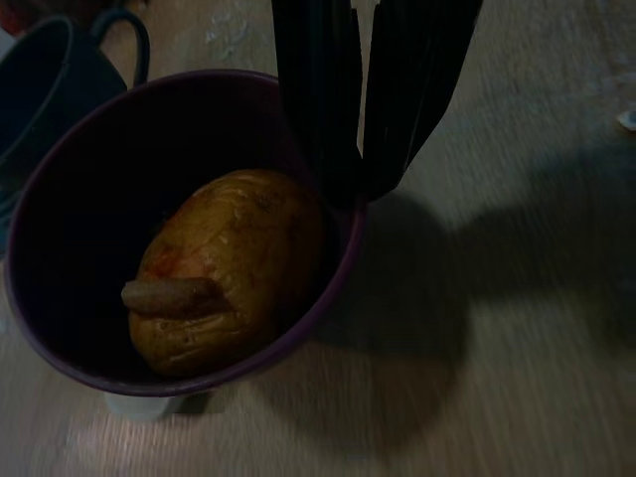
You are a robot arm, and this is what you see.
Input: Find the real distance, not the image one, between the purple bowl at x=60, y=329 and pixel x=539, y=342. Roughly is fine.
Output: Around 13 cm.
Input: Estimate the true distance between the yellow-brown pumpkin-like fruit at x=224, y=279 and pixel x=605, y=165. Roughly is fine.
Output: Around 12 cm.
Input: How far does the purple bowl at x=60, y=329 lie from the point of view of this shot? Roughly is fine.
Output: Around 10 cm.
Input: From the camera, how far is the yellow-brown pumpkin-like fruit at x=224, y=279? Roughly is fine.
Output: Around 10 cm.
Input: Report the depth value at pixel x=605, y=165. Roughly is fine.
Output: Around 12 cm.
Input: How much distance separates the camera from pixel x=398, y=304? Roughly is fine.
Output: Around 13 cm.
Input: From where this photo was taken, how far away is pixel x=555, y=423? Roughly is fine.
Output: Around 10 cm.
